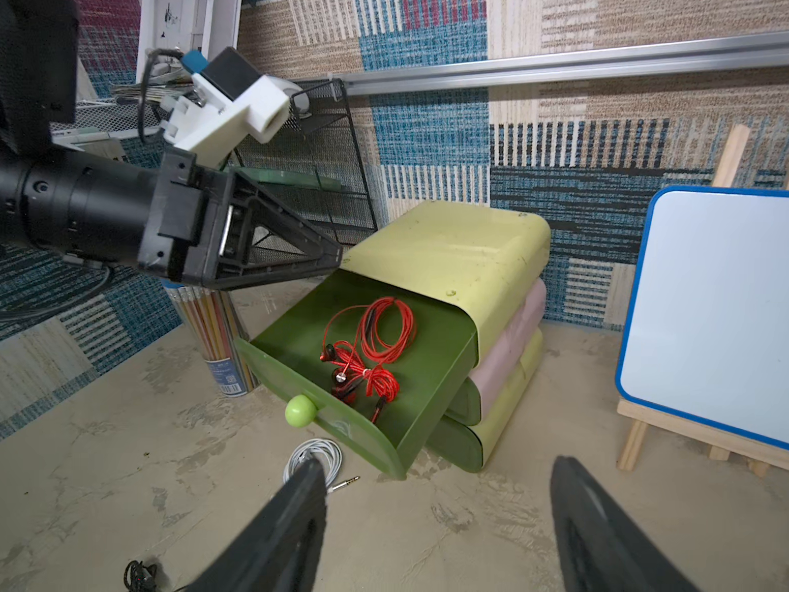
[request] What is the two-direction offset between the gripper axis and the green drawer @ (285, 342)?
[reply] 16.6 cm to the left, then 12.4 cm down
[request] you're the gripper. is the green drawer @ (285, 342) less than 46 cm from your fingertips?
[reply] yep
